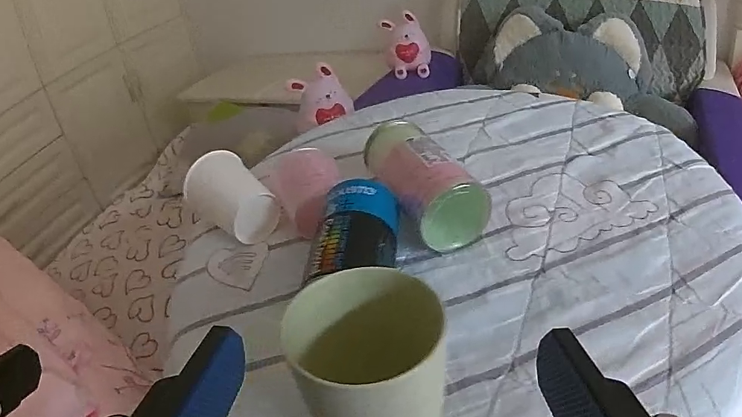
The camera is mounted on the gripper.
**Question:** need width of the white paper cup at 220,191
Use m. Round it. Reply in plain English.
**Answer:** I'd say 0.06 m.

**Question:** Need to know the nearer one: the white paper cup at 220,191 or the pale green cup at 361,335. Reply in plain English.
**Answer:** The nearer one is the pale green cup.

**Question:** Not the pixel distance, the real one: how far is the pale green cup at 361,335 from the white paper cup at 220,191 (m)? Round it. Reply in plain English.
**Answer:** Close to 0.23 m.

